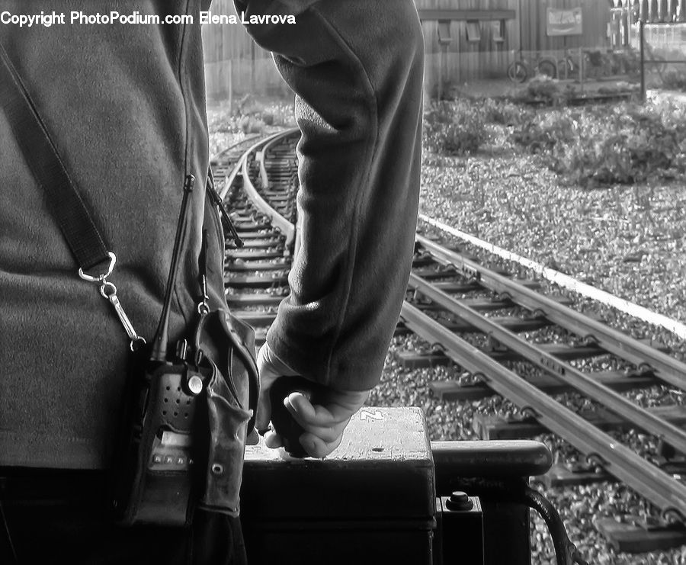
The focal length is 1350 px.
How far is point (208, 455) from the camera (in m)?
1.171
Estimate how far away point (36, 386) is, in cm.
113.0
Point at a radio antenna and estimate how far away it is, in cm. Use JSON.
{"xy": [171, 278], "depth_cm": 116.2}
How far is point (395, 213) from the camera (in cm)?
129.2
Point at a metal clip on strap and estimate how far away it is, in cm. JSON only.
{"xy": [114, 300], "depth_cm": 113.6}
